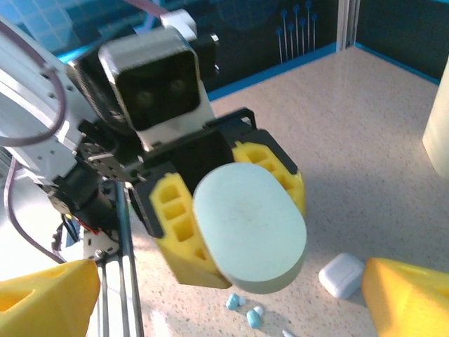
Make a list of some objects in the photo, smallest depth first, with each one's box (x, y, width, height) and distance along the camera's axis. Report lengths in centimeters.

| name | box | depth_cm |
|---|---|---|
| small light blue piece | [246, 310, 16, 19] | 34.5 |
| small light blue piece | [226, 293, 13, 17] | 36.5 |

